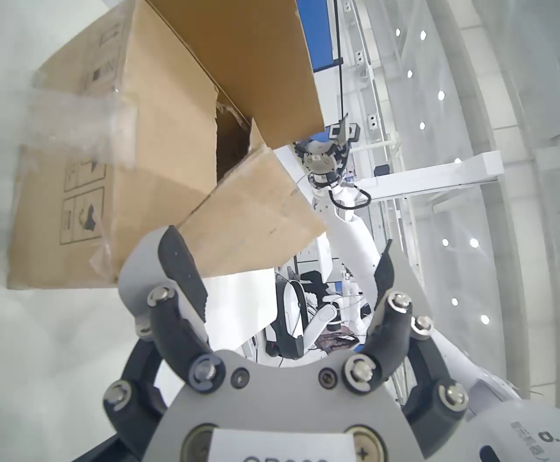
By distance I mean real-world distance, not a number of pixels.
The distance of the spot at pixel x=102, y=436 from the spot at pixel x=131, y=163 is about 1.0 feet.
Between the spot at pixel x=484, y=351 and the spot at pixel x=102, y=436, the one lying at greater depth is the spot at pixel x=484, y=351.
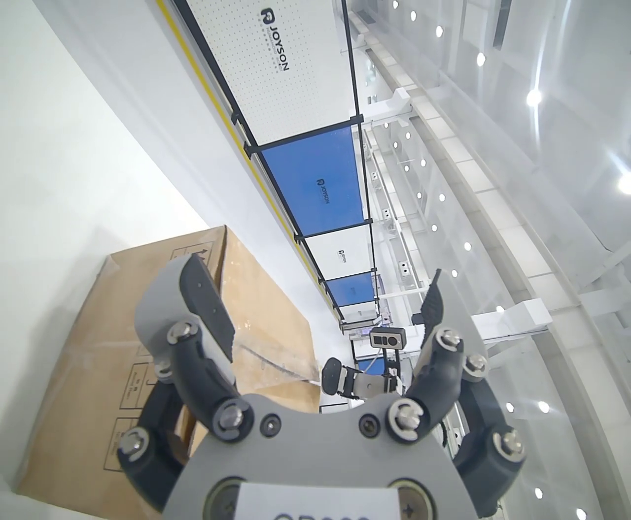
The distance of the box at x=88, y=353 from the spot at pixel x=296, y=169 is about 8.5 feet.
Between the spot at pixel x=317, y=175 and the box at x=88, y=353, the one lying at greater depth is the spot at pixel x=317, y=175.
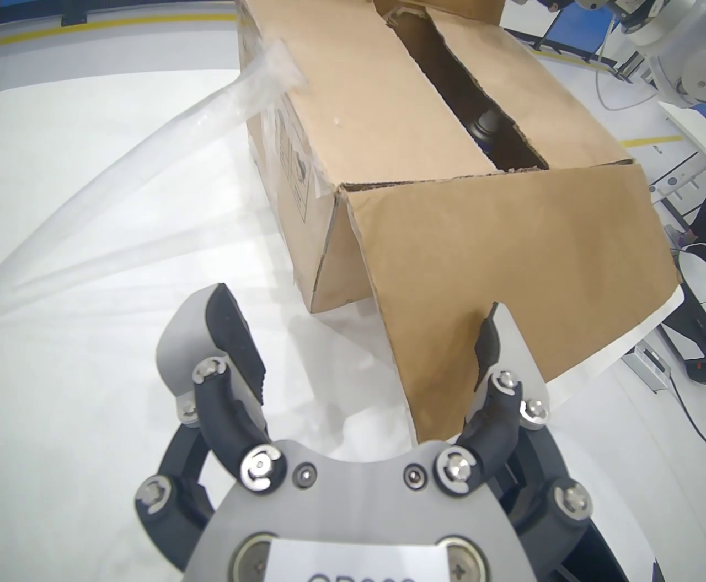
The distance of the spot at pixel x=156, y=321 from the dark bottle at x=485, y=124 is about 1.2 feet.
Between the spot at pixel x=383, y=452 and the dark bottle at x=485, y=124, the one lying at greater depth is the dark bottle at x=485, y=124.
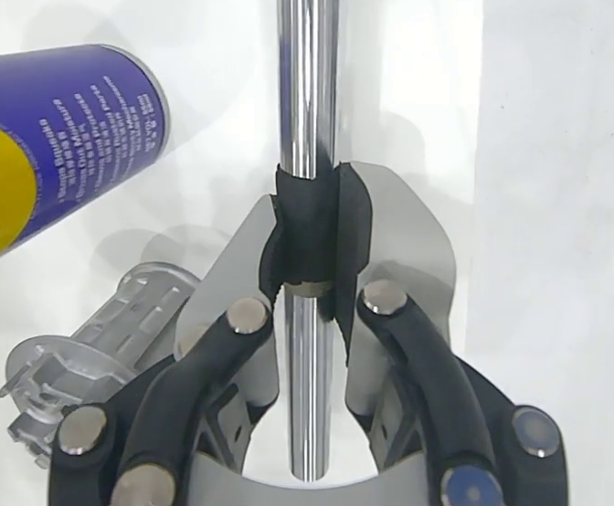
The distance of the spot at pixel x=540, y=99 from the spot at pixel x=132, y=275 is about 2.1 feet.
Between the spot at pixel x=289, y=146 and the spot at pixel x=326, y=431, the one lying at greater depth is the spot at pixel x=326, y=431.
